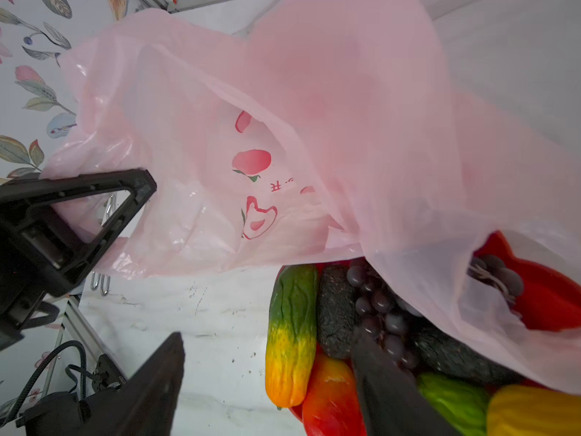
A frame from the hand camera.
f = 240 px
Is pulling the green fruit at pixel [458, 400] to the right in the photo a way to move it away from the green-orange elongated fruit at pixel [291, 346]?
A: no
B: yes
B: yes
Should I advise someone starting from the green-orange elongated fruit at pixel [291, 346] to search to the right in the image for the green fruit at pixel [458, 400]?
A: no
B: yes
B: yes
